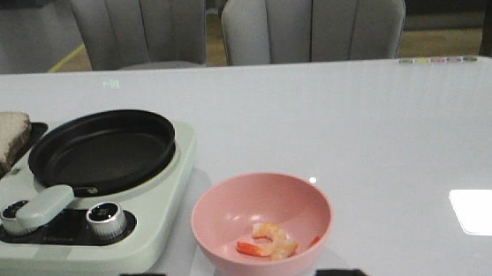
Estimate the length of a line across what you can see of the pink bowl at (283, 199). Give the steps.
Actual size ≈ 12.5 cm
Edges: (192, 227), (329, 227)
Size in the image = 329 − 192 = 137 px
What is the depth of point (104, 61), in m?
1.680
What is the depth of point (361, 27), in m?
1.168
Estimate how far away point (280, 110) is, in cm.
69.7
